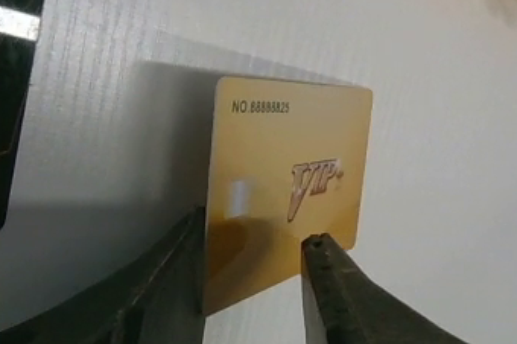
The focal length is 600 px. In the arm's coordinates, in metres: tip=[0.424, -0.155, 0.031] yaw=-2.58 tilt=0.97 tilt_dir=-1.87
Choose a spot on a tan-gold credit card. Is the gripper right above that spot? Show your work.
Tan-gold credit card: pixel (288, 140)
Where the gripper would land: (237, 242)
Error right in the image ≈ 0.020 m
Error up in the image ≈ 0.022 m
Image right, in the arm's axes = (cos(yaw), sin(yaw)) = (cos(-2.58), sin(-2.58)) = (-0.846, -0.533)
Image up, in the arm's axes = (-sin(yaw), cos(yaw)) = (0.533, -0.846)
Move = error right * image right + error up * image up = 0.020 * (-0.846, -0.533) + 0.022 * (0.533, -0.846) = (-0.005, -0.029) m
Goal = tip + move = (0.424, -0.155) + (-0.005, -0.029) = (0.419, -0.184) m
Distance to move = sqrt((-0.005)^2 + (-0.029)^2) = 0.029 m
Lined up (within 0.02 m)? 0.029 >= 0.02, so no
